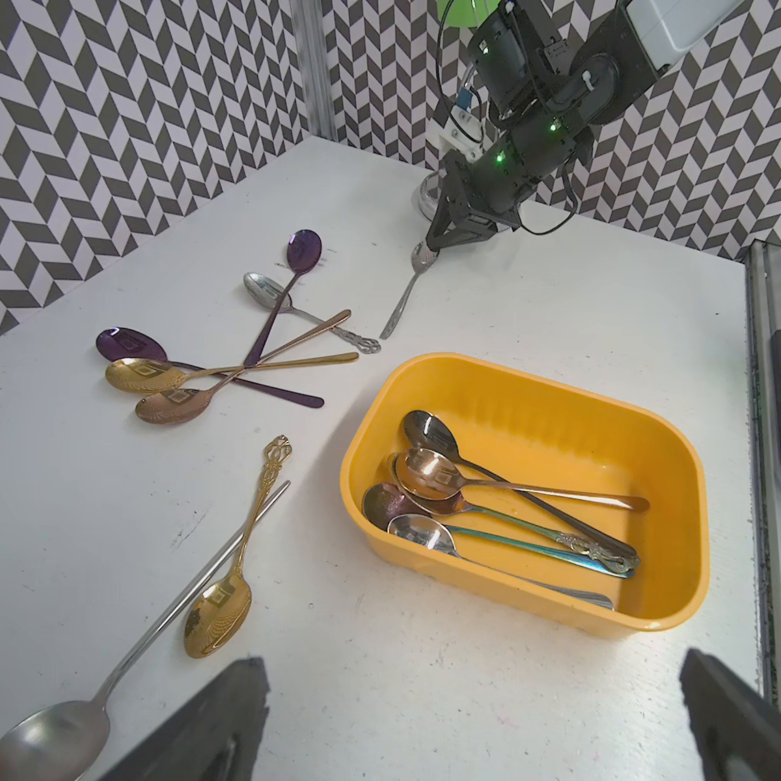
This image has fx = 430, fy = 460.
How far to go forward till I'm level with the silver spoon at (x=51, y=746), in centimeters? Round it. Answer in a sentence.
To be level with the silver spoon at (x=51, y=746), the gripper must still advance 8 centimeters.
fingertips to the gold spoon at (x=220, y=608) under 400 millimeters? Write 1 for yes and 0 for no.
1
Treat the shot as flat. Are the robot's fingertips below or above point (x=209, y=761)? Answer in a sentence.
In the shot, the robot's fingertips are above point (x=209, y=761).
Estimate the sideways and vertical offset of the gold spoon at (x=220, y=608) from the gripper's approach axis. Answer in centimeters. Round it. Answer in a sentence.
To center the gold spoon at (x=220, y=608) on the tool axis, the gripper moves 14 centimeters to the left and 14 centimeters down.
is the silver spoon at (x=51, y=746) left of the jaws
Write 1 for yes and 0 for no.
1
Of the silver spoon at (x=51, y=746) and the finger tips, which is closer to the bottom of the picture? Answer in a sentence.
The silver spoon at (x=51, y=746) is closer to the bottom edge than the finger tips.
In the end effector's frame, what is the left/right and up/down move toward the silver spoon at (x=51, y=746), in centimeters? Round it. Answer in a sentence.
The in-plane displacement from the gripper axis to the silver spoon at (x=51, y=746) amounts to 22 centimeters to the left and 18 centimeters down.
